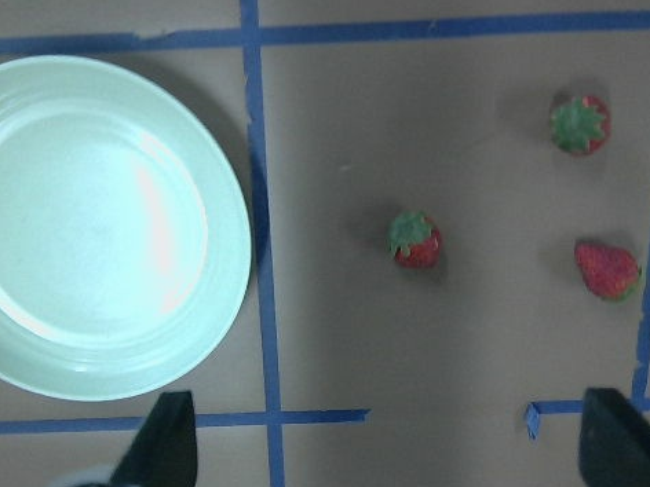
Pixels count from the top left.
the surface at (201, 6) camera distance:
349 mm
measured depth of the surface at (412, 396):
421 mm
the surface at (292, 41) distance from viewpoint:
354 mm
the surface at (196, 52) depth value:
356 mm
